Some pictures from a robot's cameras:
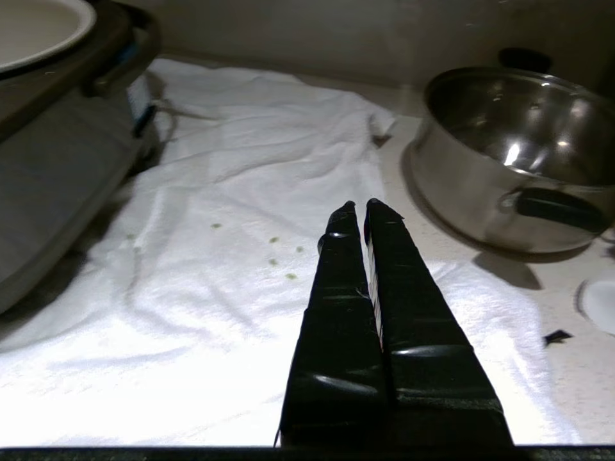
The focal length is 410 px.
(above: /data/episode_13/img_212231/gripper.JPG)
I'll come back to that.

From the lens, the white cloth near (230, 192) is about 46.8 centimeters away.
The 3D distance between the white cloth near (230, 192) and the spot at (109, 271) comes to 15.1 centimeters.
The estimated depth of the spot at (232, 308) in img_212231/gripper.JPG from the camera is 36.1 centimeters.
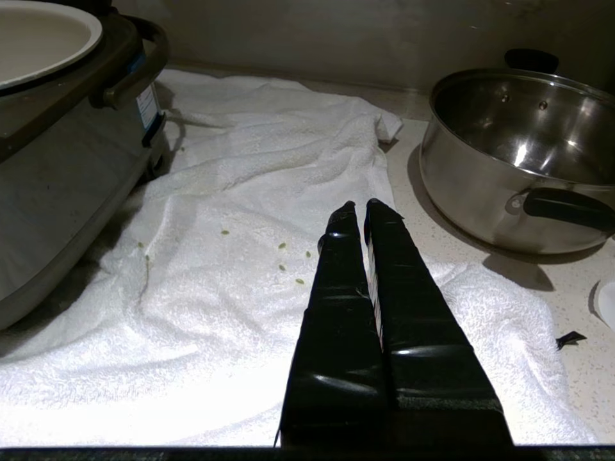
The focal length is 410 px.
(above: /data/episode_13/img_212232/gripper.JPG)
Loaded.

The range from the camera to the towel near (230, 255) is 41.1 centimeters.
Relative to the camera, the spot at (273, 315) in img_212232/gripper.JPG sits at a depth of 36.2 centimeters.
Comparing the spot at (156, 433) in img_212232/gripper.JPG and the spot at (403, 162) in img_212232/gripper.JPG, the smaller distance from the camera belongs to the spot at (156, 433) in img_212232/gripper.JPG.
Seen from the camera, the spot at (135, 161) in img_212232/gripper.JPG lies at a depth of 42.4 centimeters.
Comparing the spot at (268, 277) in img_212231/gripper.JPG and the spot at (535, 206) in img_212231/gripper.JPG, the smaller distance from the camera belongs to the spot at (535, 206) in img_212231/gripper.JPG.
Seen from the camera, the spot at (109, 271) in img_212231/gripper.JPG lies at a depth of 37.8 centimeters.
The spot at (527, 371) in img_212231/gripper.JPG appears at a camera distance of 27.8 centimeters.
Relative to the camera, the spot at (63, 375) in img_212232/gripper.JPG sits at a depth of 31.5 centimeters.
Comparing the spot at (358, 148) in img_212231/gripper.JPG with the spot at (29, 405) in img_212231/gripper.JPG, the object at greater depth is the spot at (358, 148) in img_212231/gripper.JPG.
